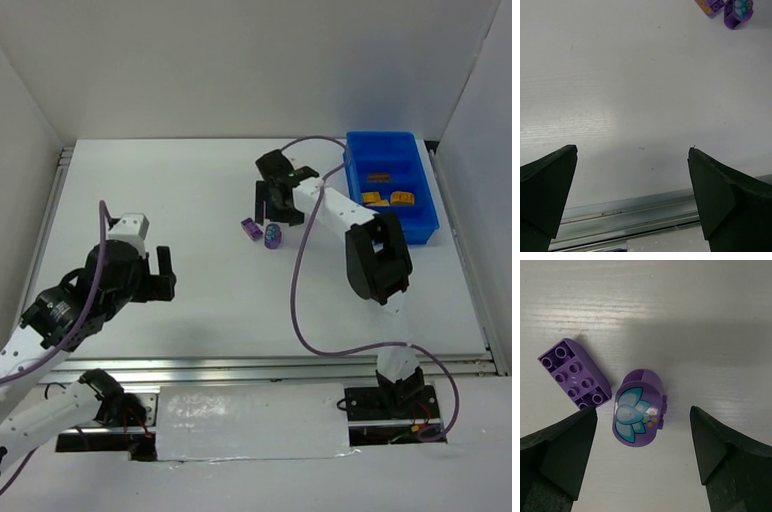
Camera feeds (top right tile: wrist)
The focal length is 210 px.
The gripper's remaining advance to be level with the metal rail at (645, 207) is thirty-nine millimetres.
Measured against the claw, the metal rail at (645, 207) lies right.
